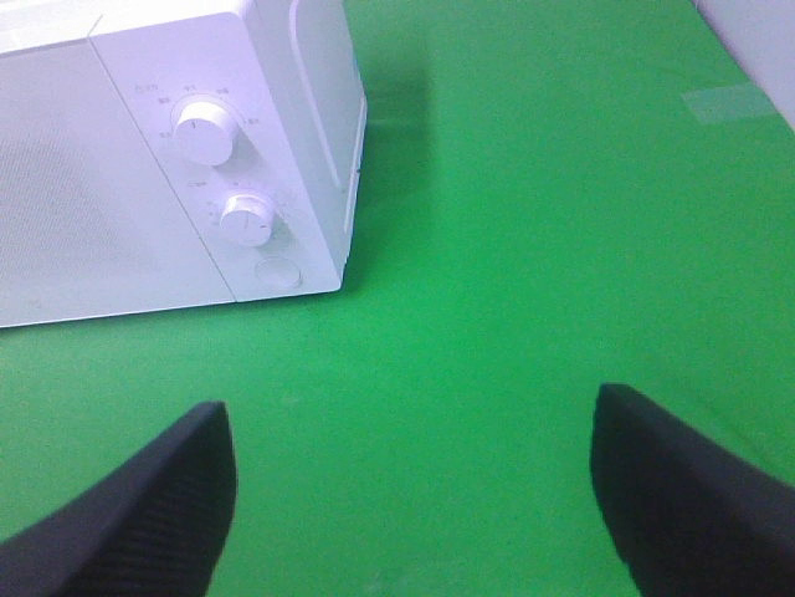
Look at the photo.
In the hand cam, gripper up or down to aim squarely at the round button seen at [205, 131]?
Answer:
Up
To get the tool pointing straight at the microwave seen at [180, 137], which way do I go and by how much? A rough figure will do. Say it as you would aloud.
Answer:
Five inches left and one inch up
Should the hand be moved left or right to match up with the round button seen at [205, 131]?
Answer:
Left
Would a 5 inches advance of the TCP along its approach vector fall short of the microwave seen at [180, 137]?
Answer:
Yep
